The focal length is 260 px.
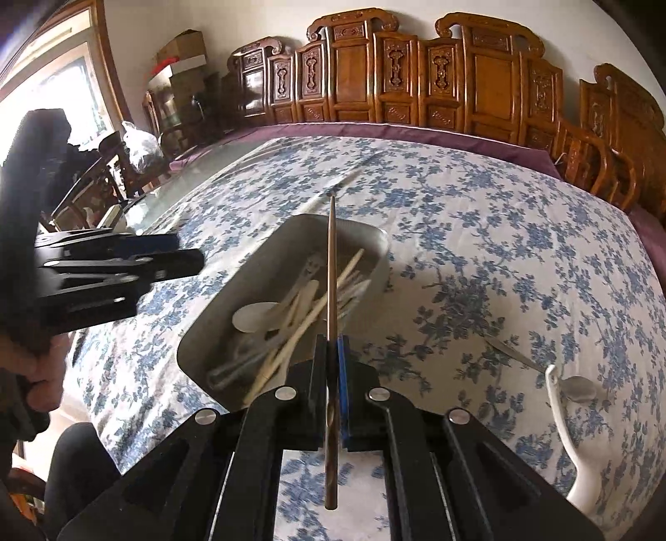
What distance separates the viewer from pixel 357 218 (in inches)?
13.93

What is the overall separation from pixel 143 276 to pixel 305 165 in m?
0.477

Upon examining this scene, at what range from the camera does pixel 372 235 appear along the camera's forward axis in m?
0.255

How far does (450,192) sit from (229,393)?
0.414 meters

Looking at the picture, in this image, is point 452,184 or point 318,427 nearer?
point 318,427

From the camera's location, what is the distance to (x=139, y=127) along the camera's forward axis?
1.292 meters

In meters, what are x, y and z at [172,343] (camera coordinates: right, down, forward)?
(-0.189, 0.074, 0.256)

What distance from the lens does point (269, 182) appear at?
0.486 meters

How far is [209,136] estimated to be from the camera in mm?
1407

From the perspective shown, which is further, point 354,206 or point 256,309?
point 354,206

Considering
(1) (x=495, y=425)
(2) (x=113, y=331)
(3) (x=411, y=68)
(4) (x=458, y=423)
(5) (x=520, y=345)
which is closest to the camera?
(4) (x=458, y=423)

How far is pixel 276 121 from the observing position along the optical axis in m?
1.372

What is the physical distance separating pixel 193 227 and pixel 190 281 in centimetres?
15.5

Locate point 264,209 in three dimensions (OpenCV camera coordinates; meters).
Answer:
(-0.113, -0.120, 0.413)

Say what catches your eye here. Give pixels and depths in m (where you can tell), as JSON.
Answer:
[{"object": "white ladle", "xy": [587, 481]}, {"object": "metal tray", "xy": [375, 246], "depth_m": 0.261}, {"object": "flowered desk", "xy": [479, 233], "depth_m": 0.301}, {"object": "metal spoon", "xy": [577, 389]}]

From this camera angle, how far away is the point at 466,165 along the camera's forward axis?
1.451ft

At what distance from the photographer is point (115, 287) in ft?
0.279

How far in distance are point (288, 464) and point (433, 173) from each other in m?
0.489
